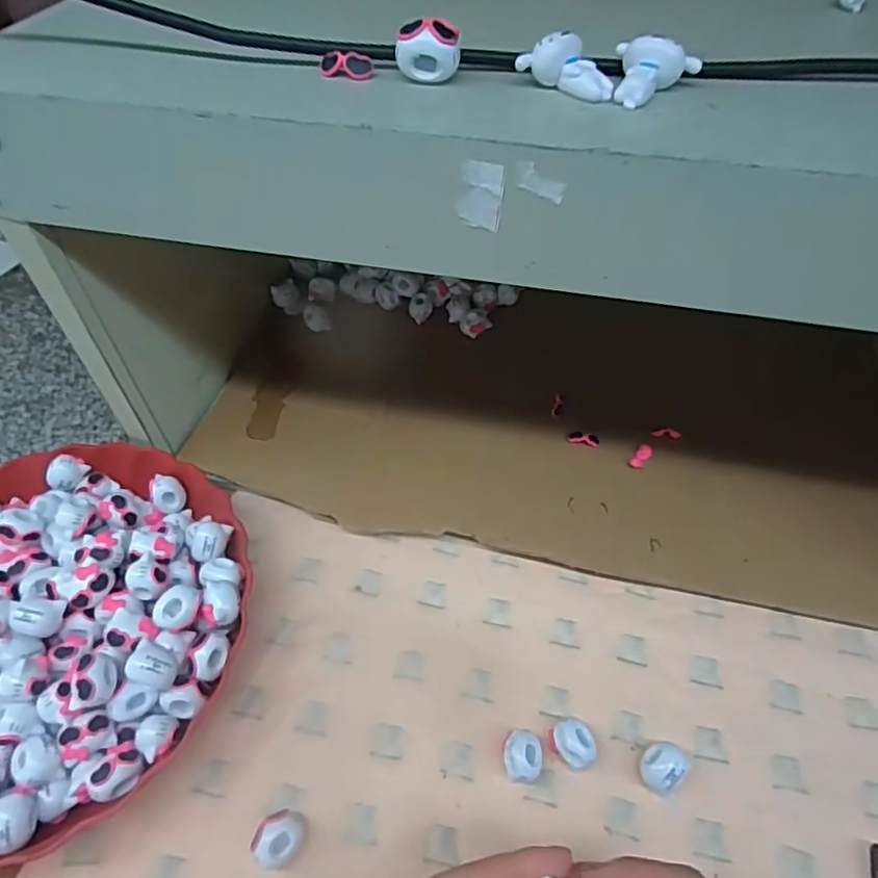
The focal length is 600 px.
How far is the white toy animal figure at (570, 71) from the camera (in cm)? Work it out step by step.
Endpoints: (517, 58), (613, 93)
Physical size ≈ 4.1 cm
Size in pixels = sqrt((613 - 517)^2 + (93 - 58)^2) = 102 px
Distance = focal length * physical size / size in pixels = 600 * 4.1 / 102 = 24.1 cm
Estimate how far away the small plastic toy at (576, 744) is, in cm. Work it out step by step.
Endpoints: (574, 718), (574, 770)
Physical size ≈ 2.9 cm
Size in pixels = 770 - 718 = 52 px
Distance = focal length * physical size / size in pixels = 600 * 2.9 / 52 = 33.5 cm
